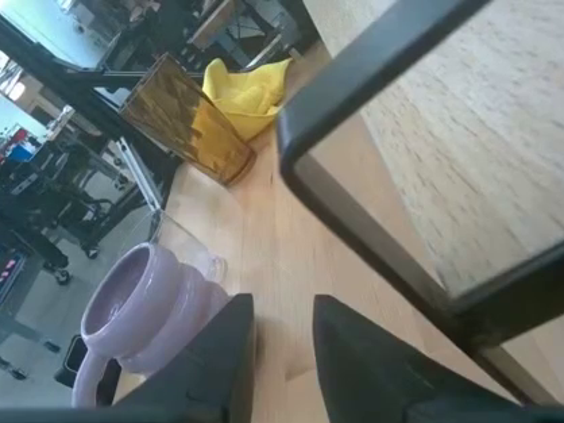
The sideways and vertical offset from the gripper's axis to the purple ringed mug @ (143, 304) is 8.0 centimeters to the left and 7.8 centimeters down.
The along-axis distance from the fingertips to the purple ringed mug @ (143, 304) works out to 15.2 centimeters.
